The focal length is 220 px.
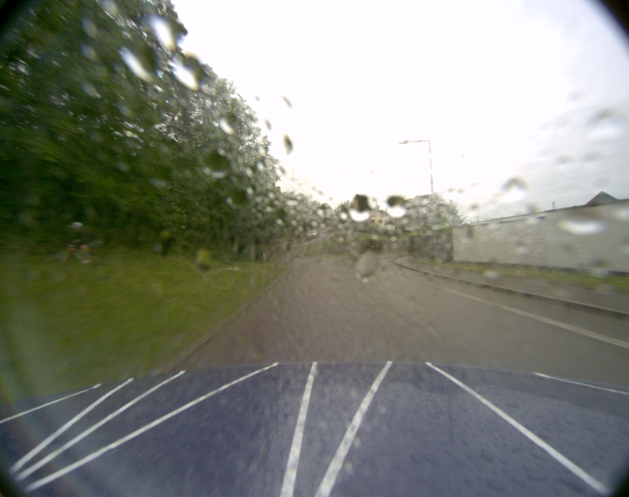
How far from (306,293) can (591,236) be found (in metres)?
9.70

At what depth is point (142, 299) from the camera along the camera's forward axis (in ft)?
14.9

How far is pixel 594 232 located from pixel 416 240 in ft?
40.7

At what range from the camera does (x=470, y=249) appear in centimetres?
1299

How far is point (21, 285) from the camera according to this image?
441 centimetres

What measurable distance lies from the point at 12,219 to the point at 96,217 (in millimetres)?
2294

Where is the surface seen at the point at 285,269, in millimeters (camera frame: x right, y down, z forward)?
(-2251, 1400, 16350)

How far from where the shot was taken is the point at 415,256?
20.4 m

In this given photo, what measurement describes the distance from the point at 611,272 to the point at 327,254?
32.2 metres

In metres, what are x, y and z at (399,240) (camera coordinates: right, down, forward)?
(22.16, -2.65, 58.51)

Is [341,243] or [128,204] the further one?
[341,243]

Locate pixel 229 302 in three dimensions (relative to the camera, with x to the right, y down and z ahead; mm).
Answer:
(-2522, 1494, 6482)

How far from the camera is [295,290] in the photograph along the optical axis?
29.6 ft

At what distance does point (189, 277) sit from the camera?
732 centimetres

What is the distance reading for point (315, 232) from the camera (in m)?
66.5

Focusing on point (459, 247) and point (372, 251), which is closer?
point (459, 247)

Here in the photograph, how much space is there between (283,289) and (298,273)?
603 centimetres

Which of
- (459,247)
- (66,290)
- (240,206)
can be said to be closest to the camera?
(66,290)

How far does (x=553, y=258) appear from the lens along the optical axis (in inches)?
331

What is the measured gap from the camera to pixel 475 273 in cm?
1025

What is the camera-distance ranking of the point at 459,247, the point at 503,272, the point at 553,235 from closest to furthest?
the point at 553,235
the point at 503,272
the point at 459,247

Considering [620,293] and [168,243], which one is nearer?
[620,293]

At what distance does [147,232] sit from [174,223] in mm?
1688
